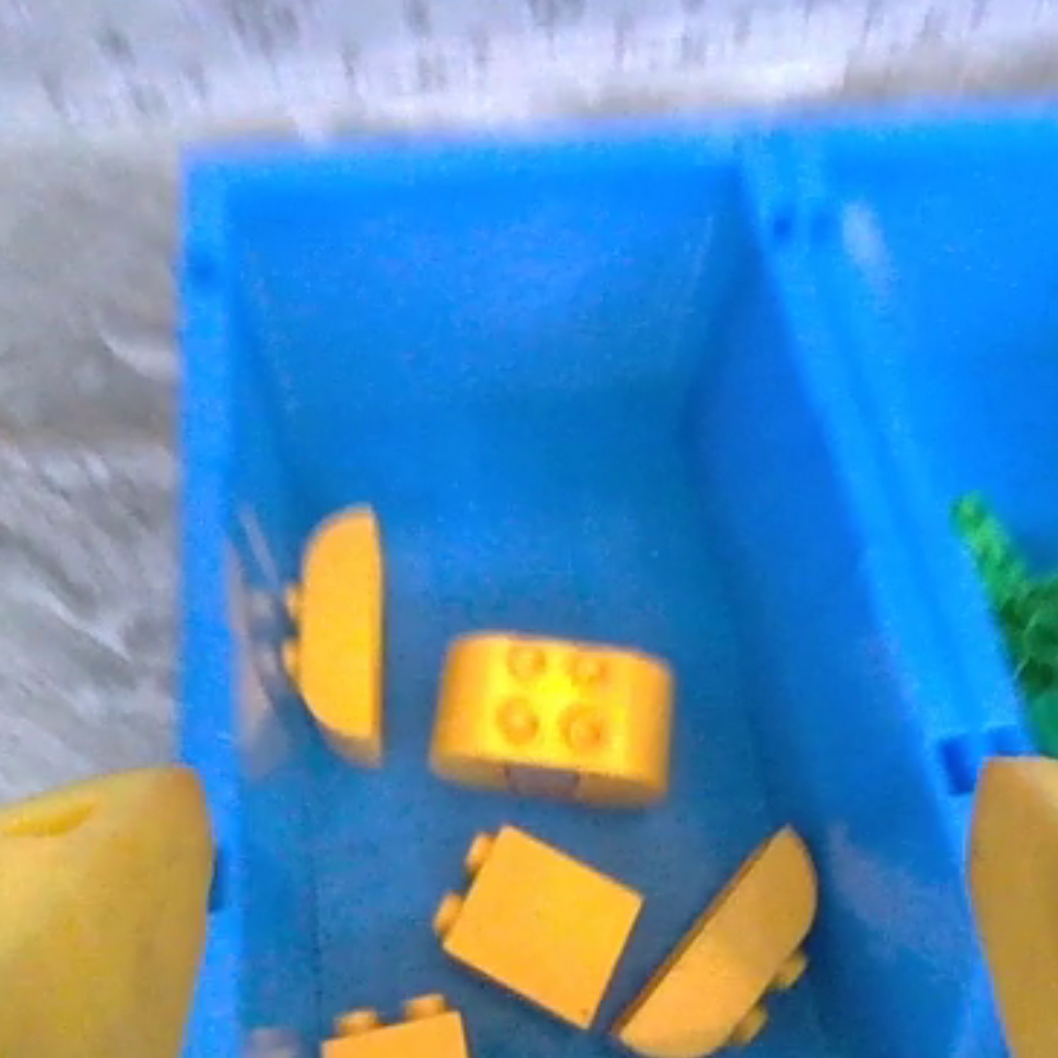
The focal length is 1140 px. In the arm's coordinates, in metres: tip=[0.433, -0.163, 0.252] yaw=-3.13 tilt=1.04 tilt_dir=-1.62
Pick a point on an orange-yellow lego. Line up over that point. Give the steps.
Orange-yellow lego: pixel (700, 1007)
Spot straight below the gripper: (494, 1044)
Offset right in the picture ≈ 0.046 m
Offset up in the picture ≈ 0.005 m
Picture right, in the arm's axes = (cos(yaw), sin(yaw)) = (cos(-3.13), sin(-3.13)) = (-1.000, -0.012)
Picture up, in the arm's axes = (-sin(yaw), cos(yaw)) = (0.012, -1.000)
Move = offset right * picture right + offset up * picture up = 0.046 * (-1.000, -0.012) + 0.005 * (0.012, -1.000) = (-0.046, -0.006) m
New position = tip + move = (0.433, -0.163) + (-0.046, -0.006) = (0.387, -0.169) m
Length of the move = sqrt((-0.046)^2 + (-0.006)^2) = 0.046 m
Lined up before moving (within 0.02 m)? 0.046 >= 0.02, so no
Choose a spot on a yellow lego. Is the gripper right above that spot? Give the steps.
Yellow lego: pixel (543, 926)
Spot straight below the gripper: (494, 1044)
Offset right in the picture ≈ 0.009 m
Offset up in the picture ≈ 0.023 m
Picture right, in the arm's axes = (cos(yaw), sin(yaw)) = (cos(-3.13), sin(-3.13)) = (-1.000, -0.012)
Picture up, in the arm's axes = (-sin(yaw), cos(yaw)) = (0.012, -1.000)
Move = offset right * picture right + offset up * picture up = 0.009 * (-1.000, -0.012) + 0.023 * (0.012, -1.000) = (-0.009, -0.023) m
New position = tip + move = (0.433, -0.163) + (-0.009, -0.023) = (0.424, -0.186) m
Length of the move = sqrt((-0.009)^2 + (-0.023)^2) = 0.025 m
Lined up (within 0.02 m)? 0.025 >= 0.02, so no
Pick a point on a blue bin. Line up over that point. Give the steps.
Blue bin: pixel (659, 389)
Spot straight below the gripper: (494, 1044)
Offset right in the picture ≈ 0.046 m
Offset up in the picture ≈ 0.190 m
Picture right, in the arm's axes = (cos(yaw), sin(yaw)) = (cos(-3.13), sin(-3.13)) = (-1.000, -0.012)
Picture up, in the arm's axes = (-sin(yaw), cos(yaw)) = (0.012, -1.000)
Move = offset right * picture right + offset up * picture up = 0.046 * (-1.000, -0.012) + 0.190 * (0.012, -1.000) = (-0.044, -0.191) m
New position = tip + move = (0.433, -0.163) + (-0.044, -0.191) = (0.389, -0.354) m
Length of the move = sqrt((-0.044)^2 + (-0.191)^2) = 0.196 m
Lined up before moving (within 0.02 m)? 0.196 >= 0.02, so no
